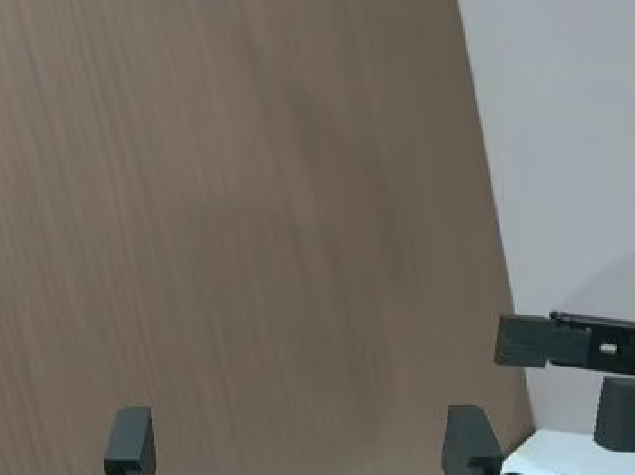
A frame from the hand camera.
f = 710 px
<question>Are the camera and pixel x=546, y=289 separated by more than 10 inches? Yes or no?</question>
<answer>Yes</answer>
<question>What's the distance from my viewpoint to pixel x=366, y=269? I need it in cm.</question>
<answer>About 64.8 centimetres</answer>
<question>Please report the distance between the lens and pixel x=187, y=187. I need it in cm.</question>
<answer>About 50.7 centimetres</answer>
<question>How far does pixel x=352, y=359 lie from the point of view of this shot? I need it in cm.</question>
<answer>About 62.8 centimetres</answer>
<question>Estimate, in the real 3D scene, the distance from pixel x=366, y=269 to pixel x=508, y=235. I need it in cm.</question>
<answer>About 23.4 centimetres</answer>
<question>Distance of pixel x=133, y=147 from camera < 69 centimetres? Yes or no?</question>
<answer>Yes</answer>
